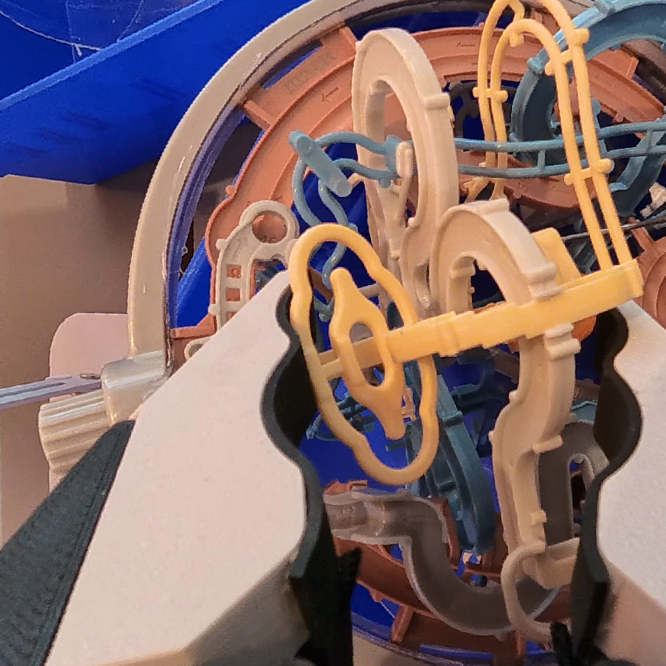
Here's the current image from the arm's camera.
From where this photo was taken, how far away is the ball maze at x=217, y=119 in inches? 6.7in.
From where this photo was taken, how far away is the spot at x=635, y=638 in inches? 2.4in.
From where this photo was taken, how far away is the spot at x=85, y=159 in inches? 14.4in.
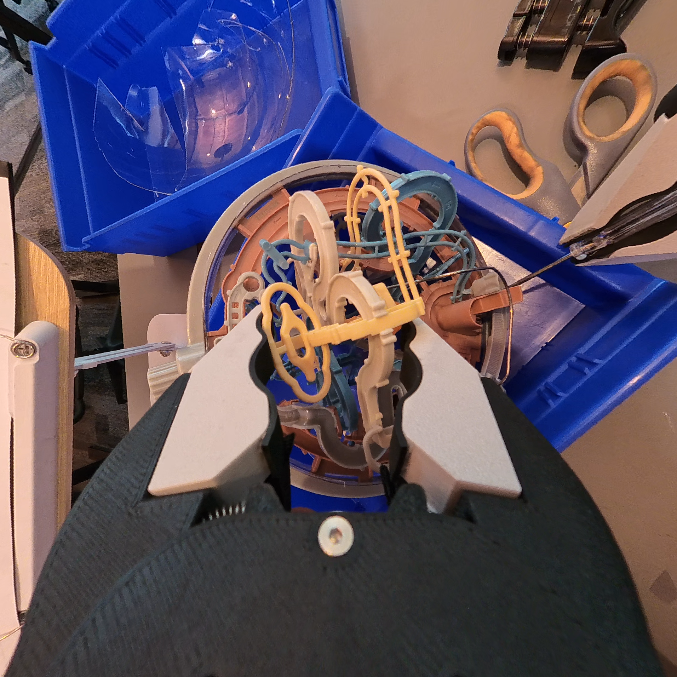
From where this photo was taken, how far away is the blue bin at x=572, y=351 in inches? 6.9in.
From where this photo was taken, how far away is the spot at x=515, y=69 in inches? 8.4in.
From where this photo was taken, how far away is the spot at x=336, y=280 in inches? 4.7in.
